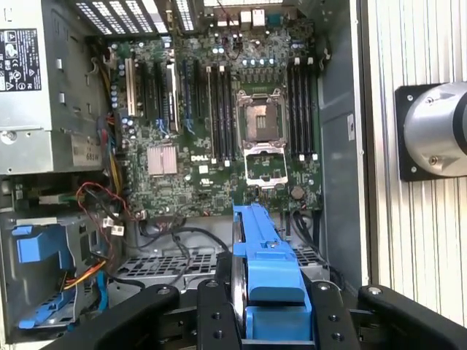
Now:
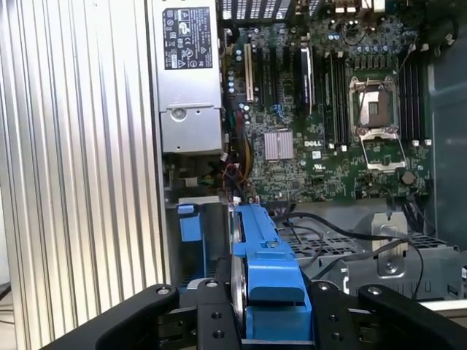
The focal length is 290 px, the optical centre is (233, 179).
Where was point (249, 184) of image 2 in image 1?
[133, 199]
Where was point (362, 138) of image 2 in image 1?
[247, 152]
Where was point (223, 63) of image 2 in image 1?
[104, 77]
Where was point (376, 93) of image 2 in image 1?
[264, 107]
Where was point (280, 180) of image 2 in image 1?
[167, 195]
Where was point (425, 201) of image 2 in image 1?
[319, 216]
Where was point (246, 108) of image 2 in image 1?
[130, 123]
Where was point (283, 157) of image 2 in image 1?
[167, 172]
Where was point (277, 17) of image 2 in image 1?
[159, 31]
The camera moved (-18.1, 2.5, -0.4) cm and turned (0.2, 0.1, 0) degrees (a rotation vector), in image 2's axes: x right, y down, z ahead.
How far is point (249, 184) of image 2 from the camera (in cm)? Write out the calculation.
Match in image 1: (133, 199)
Lens distortion: small
Corrected for the turn = (133, 199) rotated by (-0.2, -0.1, 0) degrees = (132, 200)
Disparity in x = 132 − 249 = -117 px
Pixels from centre = 132 − 233 = -101 px
Depth = (focal length × move right − pixels from centre × move ahead) ÷ disparity = (290 × (-18.1) − (-101) × (-0.4)) ÷ (-117) = (-5249 − 40.4) ÷ (-117) = -5289.4 ÷ (-117) = 45.2 cm
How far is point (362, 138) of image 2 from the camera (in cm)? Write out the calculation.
Match in image 1: (247, 152)
Lens distortion: small
Corrected for the turn = (247, 152) rotated by (-0.2, -0.1, 0) degrees = (246, 153)
Disparity in x = 246 − 362 = -116 px
Pixels from centre = 246 − 233 = 13 px
Depth = (focal length × move right − pixels from centre × move ahead) ÷ disparity = (290 × (-18.1) − 13 × (-0.4)) ÷ (-116) = (-5249 − (-5.2)) ÷ (-116) = -5243.8 ÷ (-116) = 45.2 cm
